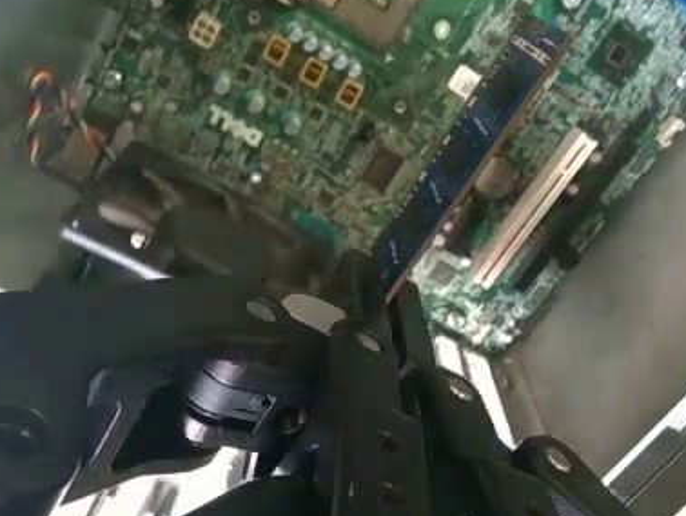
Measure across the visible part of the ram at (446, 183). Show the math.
True size ~ 6.0 cm
Opposite edges: (381, 284), (549, 26)
Size in pixels = sqrt((549 - 381)**2 + (284 - 26)**2) = 308 px
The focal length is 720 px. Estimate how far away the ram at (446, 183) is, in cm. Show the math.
Distance from the camera = focal length * true size / size in pixels = 720 * 6.0 / 308 = 14.0 cm
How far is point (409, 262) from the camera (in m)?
0.15
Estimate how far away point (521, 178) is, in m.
0.35
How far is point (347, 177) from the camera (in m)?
0.35
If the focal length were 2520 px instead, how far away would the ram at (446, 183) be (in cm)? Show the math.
Distance from the camera = focal length * true size / size in pixels = 2520 * 6.0 / 308 = 49.1 cm
